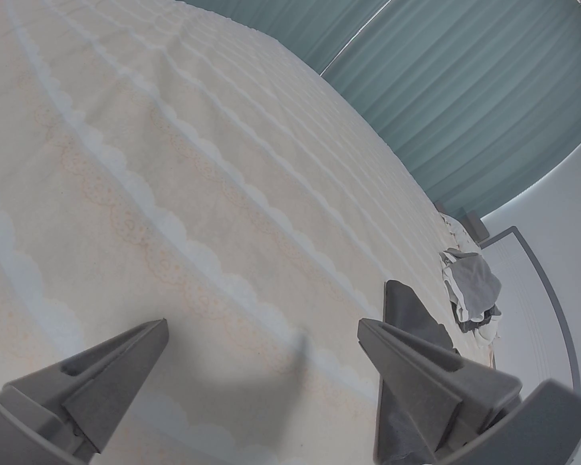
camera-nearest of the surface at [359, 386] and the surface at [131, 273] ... The surface at [131, 273].
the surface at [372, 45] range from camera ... 105.4 centimeters.
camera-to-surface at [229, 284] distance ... 12.0 centimeters.
